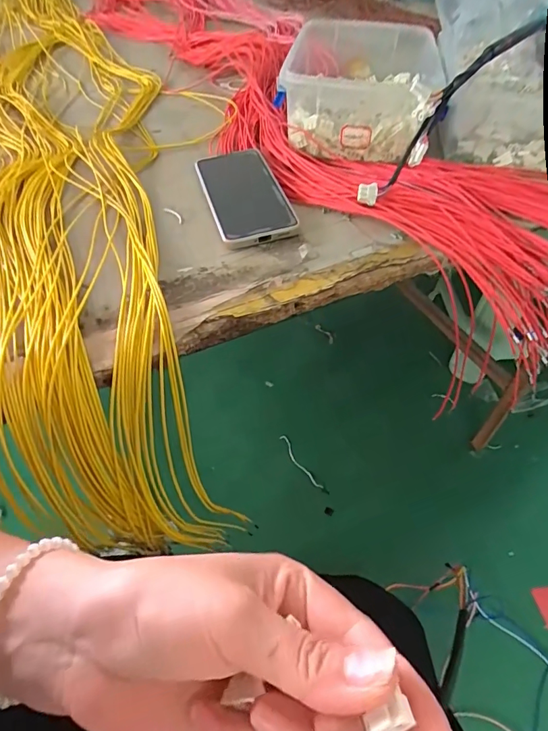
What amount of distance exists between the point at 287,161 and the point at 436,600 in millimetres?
841

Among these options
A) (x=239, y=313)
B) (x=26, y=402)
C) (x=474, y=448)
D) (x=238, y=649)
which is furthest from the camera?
(x=474, y=448)

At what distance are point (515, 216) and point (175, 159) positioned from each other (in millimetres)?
383

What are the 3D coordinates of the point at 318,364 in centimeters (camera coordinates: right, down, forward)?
(13.4, -0.3, 135.2)

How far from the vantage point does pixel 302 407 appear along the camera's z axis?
1351 millimetres

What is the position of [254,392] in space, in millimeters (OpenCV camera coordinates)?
(-59, 82, 1378)

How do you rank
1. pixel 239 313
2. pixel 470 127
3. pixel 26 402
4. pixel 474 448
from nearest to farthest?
pixel 26 402
pixel 239 313
pixel 470 127
pixel 474 448

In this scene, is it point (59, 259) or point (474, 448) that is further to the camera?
point (474, 448)

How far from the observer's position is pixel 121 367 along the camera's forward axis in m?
0.323

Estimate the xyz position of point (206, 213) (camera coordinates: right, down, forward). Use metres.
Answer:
(-0.068, -0.154, 0.455)

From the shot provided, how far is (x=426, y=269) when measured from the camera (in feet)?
1.338

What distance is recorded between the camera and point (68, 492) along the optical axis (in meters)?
0.325

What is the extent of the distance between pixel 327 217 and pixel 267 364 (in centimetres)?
93.0

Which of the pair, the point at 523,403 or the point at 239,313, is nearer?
the point at 239,313

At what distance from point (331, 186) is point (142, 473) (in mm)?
330

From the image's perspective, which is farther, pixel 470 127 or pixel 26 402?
pixel 470 127

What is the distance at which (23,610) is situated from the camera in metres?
0.180

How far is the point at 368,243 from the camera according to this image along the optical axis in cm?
41.5

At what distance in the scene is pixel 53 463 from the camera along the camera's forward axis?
31.7 centimetres

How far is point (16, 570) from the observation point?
0.192m

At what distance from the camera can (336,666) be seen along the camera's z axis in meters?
0.147

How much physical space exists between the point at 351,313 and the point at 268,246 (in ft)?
2.970
